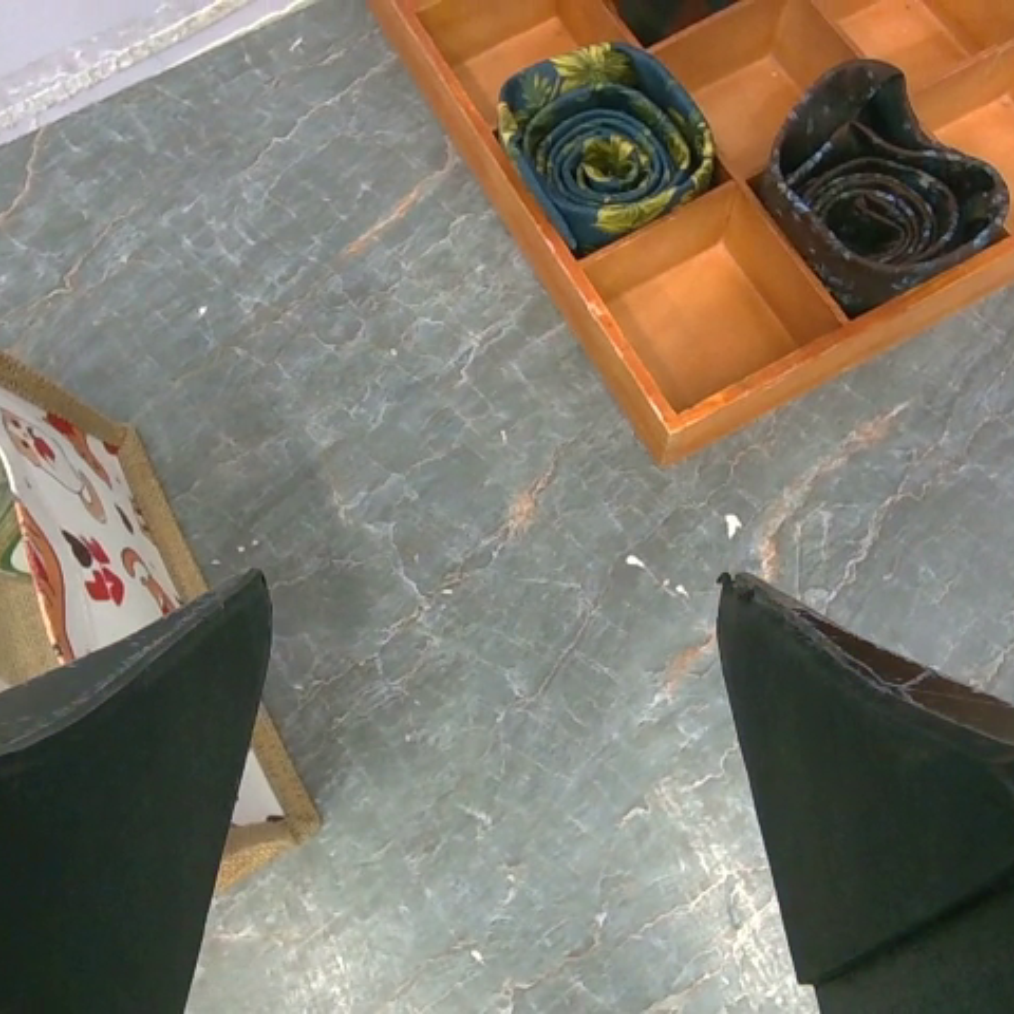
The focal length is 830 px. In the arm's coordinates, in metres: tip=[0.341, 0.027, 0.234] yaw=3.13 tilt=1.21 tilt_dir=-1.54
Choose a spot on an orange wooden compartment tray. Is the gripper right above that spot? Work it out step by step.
Orange wooden compartment tray: at (704, 322)
Where the gripper would land: (555, 704)
Error right in the picture ≈ 0.077 m
Error up in the picture ≈ 0.178 m
Picture right, in the arm's axes = (cos(yaw), sin(yaw)) = (cos(3.13), sin(3.13)) = (-1.000, 0.012)
Picture up, in the arm's axes = (-sin(yaw), cos(yaw)) = (-0.012, -1.000)
Move = error right × picture right + error up × picture up = 0.077 × (-1.000, 0.012) + 0.178 × (-0.012, -1.000) = (-0.079, -0.177) m
Target = tip + move = (0.341, 0.027) + (-0.079, -0.177) = (0.262, -0.150) m
Length of the move = √((-0.079)² + (-0.177)²) = 0.194 m
Lined up (within 0.02 m)? 0.194 ≥ 0.02, so no
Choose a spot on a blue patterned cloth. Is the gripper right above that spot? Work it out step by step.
Blue patterned cloth: at (607, 136)
Where the gripper would land: (555, 704)
Error right in the picture ≈ 0.033 m
Error up in the picture ≈ 0.256 m
Picture right, in the arm's axes = (cos(yaw), sin(yaw)) = (cos(3.13), sin(3.13)) = (-1.000, 0.012)
Picture up, in the arm's axes = (-sin(yaw), cos(yaw)) = (-0.012, -1.000)
Move = error right × picture right + error up × picture up = 0.033 × (-1.000, 0.012) + 0.256 × (-0.012, -1.000) = (-0.036, -0.256) m
Target = tip + move = (0.341, 0.027) + (-0.036, -0.256) = (0.305, -0.229) m
Length of the move = √((-0.036)² + (-0.256)²) = 0.259 m
Lined up (within 0.02 m)? 0.259 ≥ 0.02, so no
